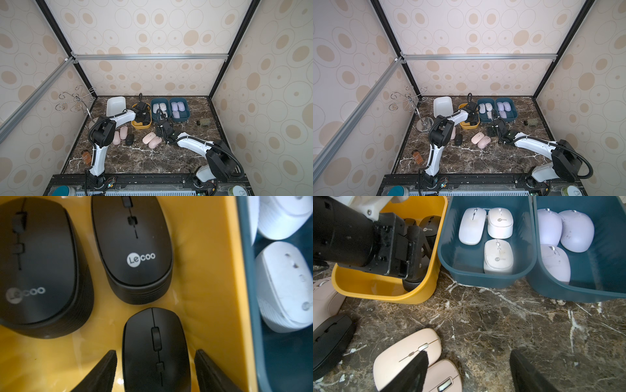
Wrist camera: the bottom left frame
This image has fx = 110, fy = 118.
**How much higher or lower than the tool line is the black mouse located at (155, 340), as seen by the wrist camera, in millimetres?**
19 millimetres up.

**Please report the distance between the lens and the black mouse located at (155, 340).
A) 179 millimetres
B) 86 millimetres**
B

